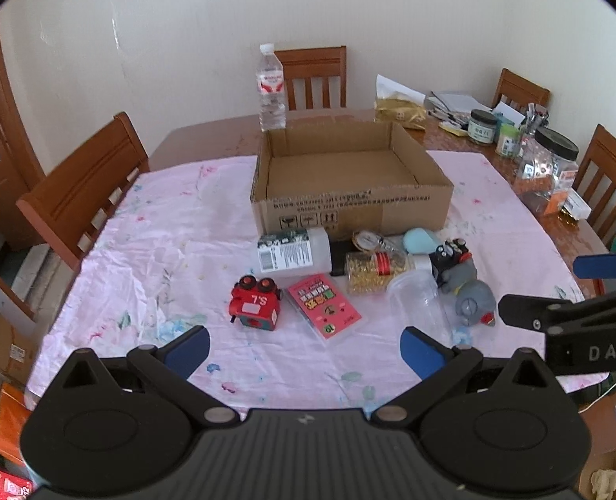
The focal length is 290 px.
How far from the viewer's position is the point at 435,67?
1.20 meters

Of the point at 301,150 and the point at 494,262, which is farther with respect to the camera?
the point at 301,150

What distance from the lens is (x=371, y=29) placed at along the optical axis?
1.07 m

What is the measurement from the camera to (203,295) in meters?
0.32

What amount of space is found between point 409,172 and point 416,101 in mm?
273

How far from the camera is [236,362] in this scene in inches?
10.42

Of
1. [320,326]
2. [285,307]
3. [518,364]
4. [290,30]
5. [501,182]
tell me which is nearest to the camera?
[518,364]

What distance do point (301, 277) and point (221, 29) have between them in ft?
4.30

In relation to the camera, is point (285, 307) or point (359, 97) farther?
point (359, 97)

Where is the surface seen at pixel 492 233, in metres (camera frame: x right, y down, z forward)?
(0.275, -0.026, 0.373)

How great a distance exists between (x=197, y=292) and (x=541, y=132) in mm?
581

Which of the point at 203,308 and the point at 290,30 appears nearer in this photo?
the point at 203,308

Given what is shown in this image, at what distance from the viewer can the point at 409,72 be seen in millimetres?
1226

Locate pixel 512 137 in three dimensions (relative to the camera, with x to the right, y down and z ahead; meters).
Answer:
(0.470, -0.265, 0.516)

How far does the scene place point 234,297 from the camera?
0.969 ft

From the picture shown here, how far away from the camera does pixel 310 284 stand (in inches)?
12.51

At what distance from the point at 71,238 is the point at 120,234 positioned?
142mm

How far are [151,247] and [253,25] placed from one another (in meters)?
1.21

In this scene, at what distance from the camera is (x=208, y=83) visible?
119.9 cm

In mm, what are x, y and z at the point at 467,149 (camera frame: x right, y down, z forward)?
(366, -234, 575)

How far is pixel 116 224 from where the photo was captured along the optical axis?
1.424 feet

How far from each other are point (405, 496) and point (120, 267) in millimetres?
433

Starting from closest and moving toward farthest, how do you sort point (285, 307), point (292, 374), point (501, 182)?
1. point (292, 374)
2. point (285, 307)
3. point (501, 182)
